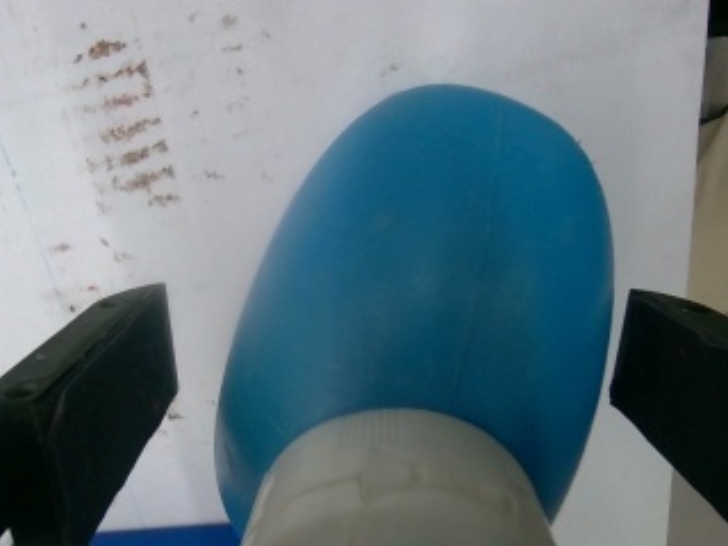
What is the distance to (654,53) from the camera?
197mm

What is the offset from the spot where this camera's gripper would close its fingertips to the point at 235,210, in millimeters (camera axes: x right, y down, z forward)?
(-61, -35, 100)

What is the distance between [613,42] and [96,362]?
8.32 inches

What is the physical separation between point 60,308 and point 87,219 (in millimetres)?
49

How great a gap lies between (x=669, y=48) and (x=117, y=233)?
0.793ft

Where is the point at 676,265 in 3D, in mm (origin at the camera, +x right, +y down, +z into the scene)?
(138, -3, 223)

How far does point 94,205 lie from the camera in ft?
0.701

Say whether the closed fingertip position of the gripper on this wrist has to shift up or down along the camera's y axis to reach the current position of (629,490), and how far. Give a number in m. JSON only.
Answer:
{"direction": "down", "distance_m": 0.106}

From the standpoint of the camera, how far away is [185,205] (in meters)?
0.213

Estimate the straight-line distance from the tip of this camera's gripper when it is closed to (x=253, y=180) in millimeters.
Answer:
118

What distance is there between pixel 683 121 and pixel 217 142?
0.191 m

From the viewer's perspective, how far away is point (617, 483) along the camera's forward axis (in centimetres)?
26.1

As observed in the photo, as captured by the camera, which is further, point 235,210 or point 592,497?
point 592,497

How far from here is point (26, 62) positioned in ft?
0.638

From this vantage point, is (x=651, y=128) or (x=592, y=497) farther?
(x=592, y=497)

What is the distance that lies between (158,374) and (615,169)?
19.7 cm

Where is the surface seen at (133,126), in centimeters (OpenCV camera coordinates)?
(-9.7, -6.2, 20.3)

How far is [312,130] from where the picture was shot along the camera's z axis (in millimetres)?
203

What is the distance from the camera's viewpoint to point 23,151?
0.206 meters

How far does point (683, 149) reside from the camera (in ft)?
0.682

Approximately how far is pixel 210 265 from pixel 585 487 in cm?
22.2

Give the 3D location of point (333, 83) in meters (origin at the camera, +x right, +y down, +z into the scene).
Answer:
(-0.013, -0.076, 0.198)

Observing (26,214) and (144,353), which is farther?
(26,214)

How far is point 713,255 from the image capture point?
0.356 meters

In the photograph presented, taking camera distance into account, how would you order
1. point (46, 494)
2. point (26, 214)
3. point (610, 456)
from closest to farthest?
point (46, 494) → point (26, 214) → point (610, 456)

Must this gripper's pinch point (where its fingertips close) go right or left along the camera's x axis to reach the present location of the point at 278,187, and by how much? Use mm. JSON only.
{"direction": "left", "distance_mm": 41}

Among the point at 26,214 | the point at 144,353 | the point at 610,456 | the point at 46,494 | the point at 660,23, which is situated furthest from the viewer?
the point at 610,456
